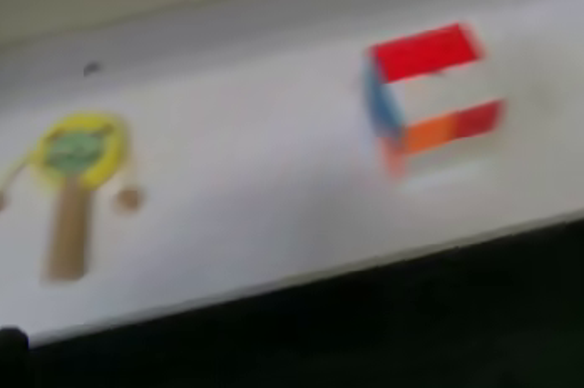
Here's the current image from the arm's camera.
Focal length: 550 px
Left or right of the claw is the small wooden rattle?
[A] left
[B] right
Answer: [A] left
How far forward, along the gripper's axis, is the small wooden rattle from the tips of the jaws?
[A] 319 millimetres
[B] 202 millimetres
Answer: [B] 202 millimetres
